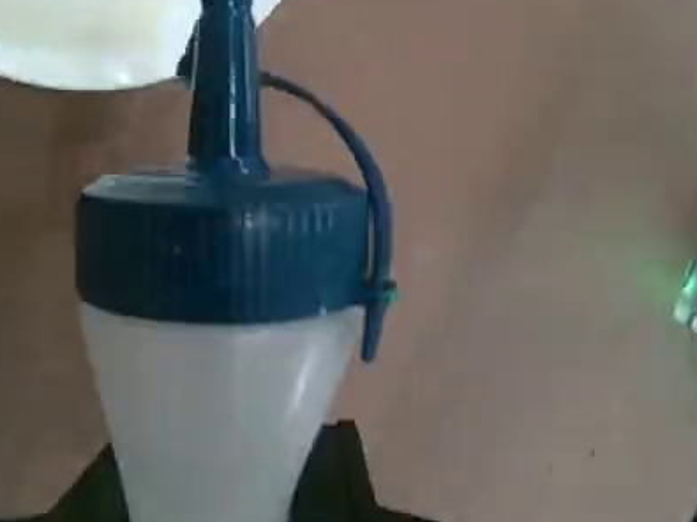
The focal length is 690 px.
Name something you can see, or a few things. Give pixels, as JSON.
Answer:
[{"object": "transparent sauce bottle", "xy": [214, 427]}, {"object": "blue nozzle", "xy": [226, 71]}]

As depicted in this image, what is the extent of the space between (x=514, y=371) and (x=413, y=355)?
0.320 ft

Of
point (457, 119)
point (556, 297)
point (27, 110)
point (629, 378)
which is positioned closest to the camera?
point (27, 110)

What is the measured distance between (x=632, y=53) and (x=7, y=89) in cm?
35.4

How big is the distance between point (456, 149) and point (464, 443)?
0.200 meters

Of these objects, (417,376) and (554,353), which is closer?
(417,376)

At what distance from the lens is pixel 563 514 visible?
56.8 centimetres

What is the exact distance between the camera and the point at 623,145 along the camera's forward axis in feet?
1.463

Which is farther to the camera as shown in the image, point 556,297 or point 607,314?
point 607,314

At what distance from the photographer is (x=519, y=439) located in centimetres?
49.1

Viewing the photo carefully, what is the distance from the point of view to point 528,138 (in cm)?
38.9

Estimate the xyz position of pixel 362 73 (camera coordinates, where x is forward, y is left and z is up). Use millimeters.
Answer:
(306, -6, 85)

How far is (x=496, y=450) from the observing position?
479 millimetres

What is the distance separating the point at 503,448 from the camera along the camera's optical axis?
48.3cm

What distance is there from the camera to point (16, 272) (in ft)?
0.793

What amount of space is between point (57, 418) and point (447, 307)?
0.715 ft

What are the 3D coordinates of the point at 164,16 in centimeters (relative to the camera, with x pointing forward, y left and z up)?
(23.3, 6.5, 8.6)

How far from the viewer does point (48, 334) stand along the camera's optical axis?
25.7 centimetres
